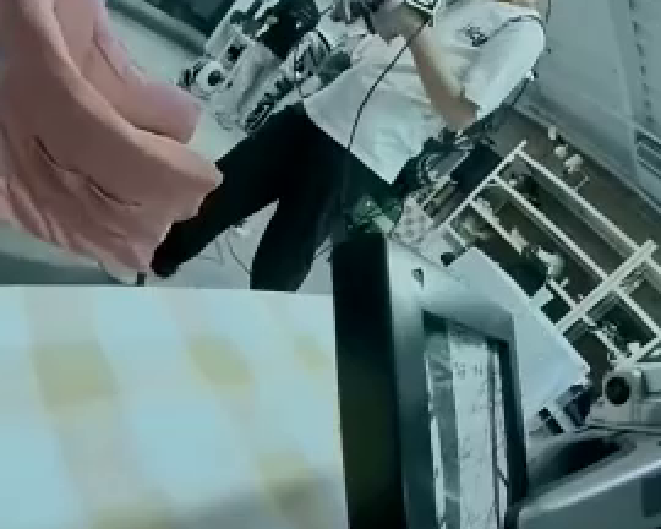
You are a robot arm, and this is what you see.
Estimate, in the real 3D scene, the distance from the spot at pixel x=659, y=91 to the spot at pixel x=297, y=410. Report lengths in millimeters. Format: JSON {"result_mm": 4001}
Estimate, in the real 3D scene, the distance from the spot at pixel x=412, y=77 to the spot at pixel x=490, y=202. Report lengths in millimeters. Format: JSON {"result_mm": 3922}
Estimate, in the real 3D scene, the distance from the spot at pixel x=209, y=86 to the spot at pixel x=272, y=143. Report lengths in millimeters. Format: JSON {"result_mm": 3358}
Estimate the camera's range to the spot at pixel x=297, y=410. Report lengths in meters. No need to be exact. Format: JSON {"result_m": 0.20}
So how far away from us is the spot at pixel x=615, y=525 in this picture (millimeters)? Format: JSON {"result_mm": 93}
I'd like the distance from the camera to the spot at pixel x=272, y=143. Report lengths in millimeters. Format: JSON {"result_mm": 1144}
